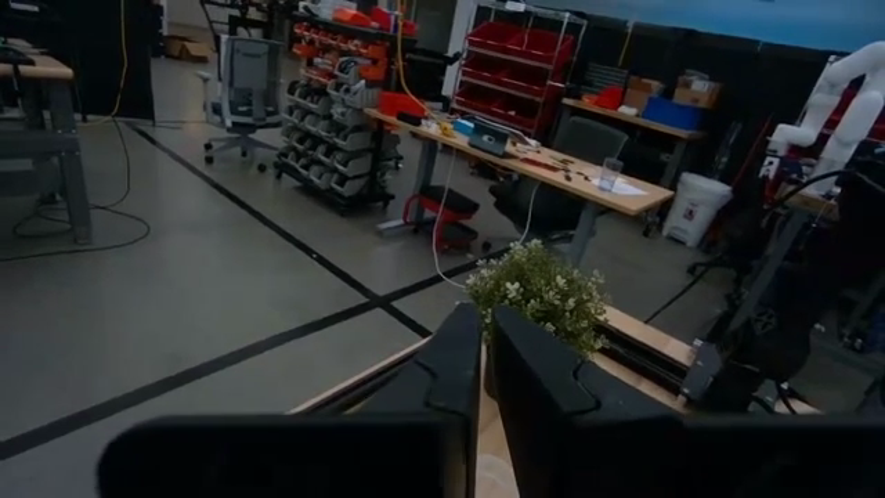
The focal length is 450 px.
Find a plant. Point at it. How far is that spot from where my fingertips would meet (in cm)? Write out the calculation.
Where the fingertips would meet: pixel (486, 331), depth ~ 11.0 cm
Plant: pixel (527, 281), depth ~ 54.1 cm
Forward = object depth - fingertip depth = 54.1 - 11.0 = 43.1 cm
Right of the fingertips ~ 8.9 cm
Down from the fingertips ~ 1.5 cm
Total distance = sqrt(forward**2 + right**2 + down**2) = sqrt(43.1**2 + 8.9**2 + 1.5**2) = 44.0 cm
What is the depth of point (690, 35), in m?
4.232
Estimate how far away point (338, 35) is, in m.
3.366
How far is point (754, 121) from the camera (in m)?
4.027
